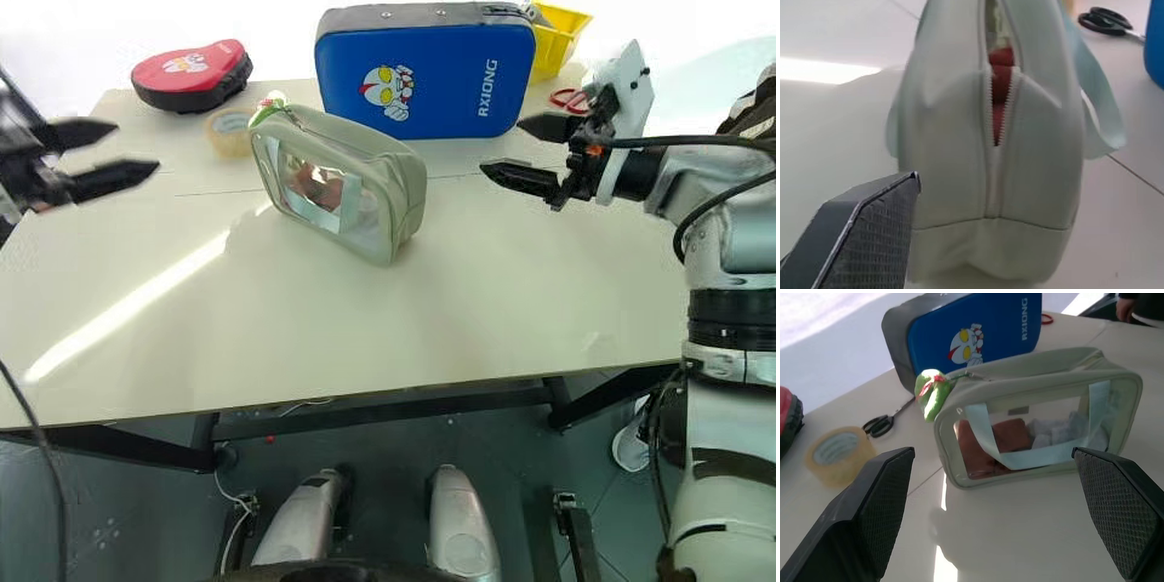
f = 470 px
* **more distant: the pouch at (993, 117) or the surface at (876, 281):** The pouch at (993, 117)
* **more distant: the surface at (821, 243) or the surface at (971, 186):** The surface at (971, 186)
* **measured depth of the surface at (1036, 161):** 22.7 cm
* **the surface at (1011, 121) z distance from camera:** 22.6 cm
* **the surface at (1021, 193) depth (from camera):** 23.4 cm
